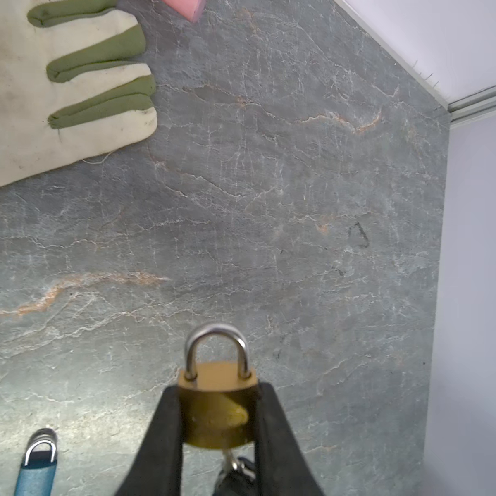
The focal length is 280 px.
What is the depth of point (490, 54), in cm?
46.8
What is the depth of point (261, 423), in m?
0.07
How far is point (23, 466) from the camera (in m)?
0.21
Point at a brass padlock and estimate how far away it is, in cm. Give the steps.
Position in the image: (216, 385)
Edge pixels: (178, 386), (257, 386)
Apparent size = 257 - 178 = 79 px
True size ≈ 2.4 cm
Distance from the camera = focal length · true size / apparent size = 280 · 2.4 / 79 = 8.5 cm
